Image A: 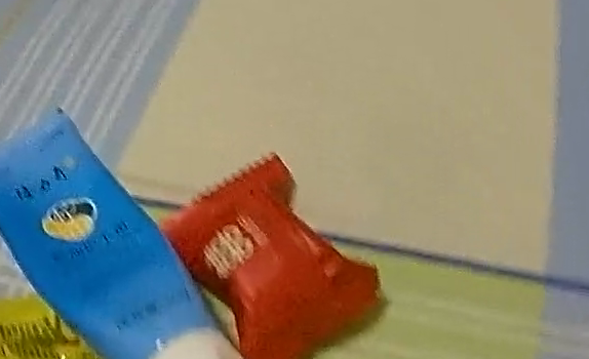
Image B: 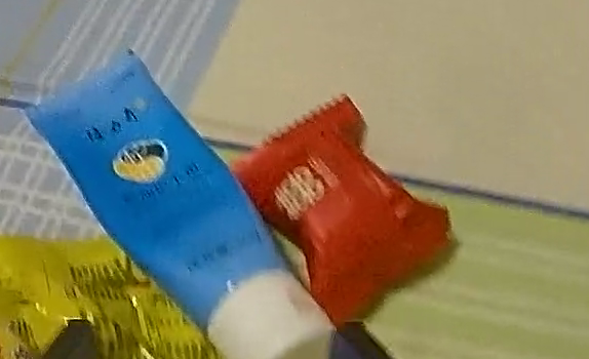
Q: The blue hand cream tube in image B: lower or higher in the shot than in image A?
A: higher
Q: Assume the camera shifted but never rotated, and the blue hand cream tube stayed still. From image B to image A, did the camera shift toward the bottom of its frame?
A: no
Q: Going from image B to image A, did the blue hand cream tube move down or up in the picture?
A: down
